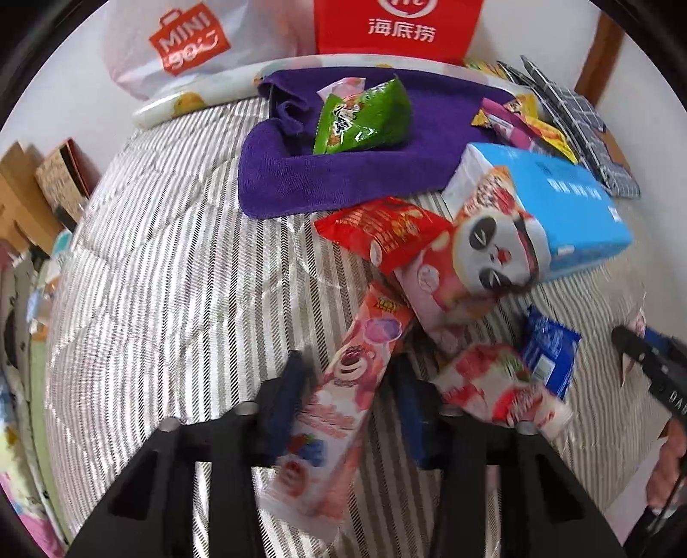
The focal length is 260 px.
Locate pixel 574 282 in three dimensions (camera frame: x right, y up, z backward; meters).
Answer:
(0.187, 0.008, -0.160)

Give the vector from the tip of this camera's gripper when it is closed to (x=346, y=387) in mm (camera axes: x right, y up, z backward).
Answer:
(-1, -3, 31)

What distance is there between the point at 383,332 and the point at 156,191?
0.227 meters

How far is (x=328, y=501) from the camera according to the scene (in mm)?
73

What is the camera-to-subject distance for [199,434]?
0.216 feet

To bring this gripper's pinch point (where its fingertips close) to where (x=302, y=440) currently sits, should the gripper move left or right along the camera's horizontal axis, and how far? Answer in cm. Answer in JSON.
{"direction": "left", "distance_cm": 1.7}

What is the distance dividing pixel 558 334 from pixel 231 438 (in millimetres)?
171

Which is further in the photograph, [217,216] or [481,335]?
[217,216]

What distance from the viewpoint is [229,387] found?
0.117 metres

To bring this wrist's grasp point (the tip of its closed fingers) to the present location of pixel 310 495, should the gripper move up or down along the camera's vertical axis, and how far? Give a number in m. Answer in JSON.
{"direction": "down", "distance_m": 0.038}

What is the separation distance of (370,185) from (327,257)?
0.053 meters

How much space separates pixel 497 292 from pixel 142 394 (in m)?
0.189

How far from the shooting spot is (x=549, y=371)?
11.3 cm

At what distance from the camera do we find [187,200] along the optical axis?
6.80 inches

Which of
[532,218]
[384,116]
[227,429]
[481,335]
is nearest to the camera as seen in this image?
[227,429]

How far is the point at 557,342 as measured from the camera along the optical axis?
0.118 meters

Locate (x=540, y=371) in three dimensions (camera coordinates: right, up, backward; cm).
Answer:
(10.6, -4.4, -11.4)

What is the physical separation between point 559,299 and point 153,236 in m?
0.310

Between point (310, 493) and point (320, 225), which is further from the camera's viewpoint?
point (320, 225)

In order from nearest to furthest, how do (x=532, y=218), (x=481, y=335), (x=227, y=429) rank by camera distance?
(x=227, y=429)
(x=532, y=218)
(x=481, y=335)

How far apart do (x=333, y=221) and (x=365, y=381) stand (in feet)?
0.303

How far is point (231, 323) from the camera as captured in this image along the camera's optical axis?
0.133 metres

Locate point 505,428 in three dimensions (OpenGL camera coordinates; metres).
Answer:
(0.053, -0.046, -0.069)

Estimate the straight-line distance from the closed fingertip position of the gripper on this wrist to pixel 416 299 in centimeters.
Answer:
4.7

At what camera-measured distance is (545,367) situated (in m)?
0.114

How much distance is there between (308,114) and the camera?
21.2 centimetres

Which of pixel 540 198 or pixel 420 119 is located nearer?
pixel 540 198
